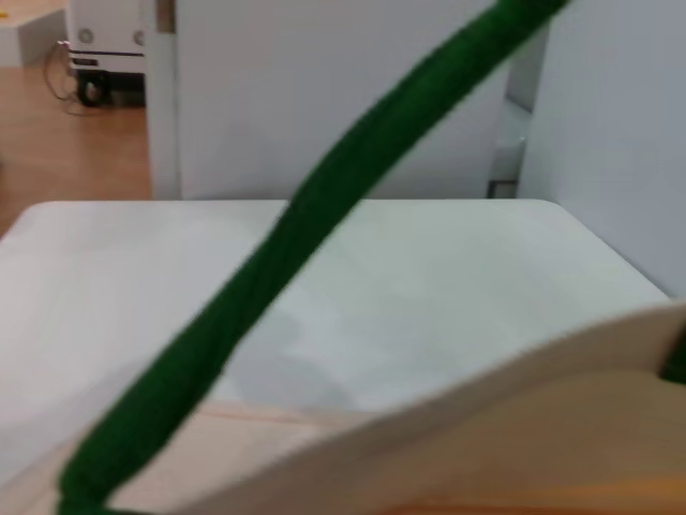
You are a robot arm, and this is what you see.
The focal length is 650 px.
est. distance the surface at column 554, row 150 to the surface at column 513, row 256 (cm): 21.6
3D distance between the surface at column 363, row 363 and the surface at column 204, row 255 (cm): 21.9
distance from the surface at column 557, row 261 to the surface at column 307, row 26 (cm): 36.0
viewer distance to the surface at column 513, row 256 (cm): 65.9
farther from lens, the surface at column 554, row 150 or the surface at column 204, row 255: surface at column 554, row 150
